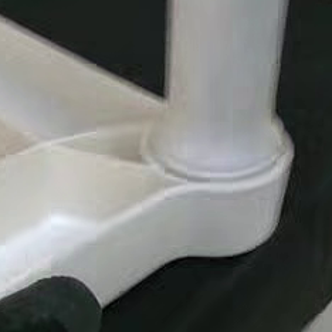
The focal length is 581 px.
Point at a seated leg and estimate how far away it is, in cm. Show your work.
Position in the image: (224, 23)
Edges: (171, 28), (281, 33)
Apparent size = sqrt((281 - 171)^2 + (33 - 28)^2) = 110 px
Physical size: about 4.0 cm
Distance from the camera = focal length * physical size / apparent size = 581 * 4.0 / 110 = 21.1 cm
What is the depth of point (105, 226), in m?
0.20
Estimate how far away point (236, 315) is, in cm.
23.9
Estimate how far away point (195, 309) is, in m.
0.22
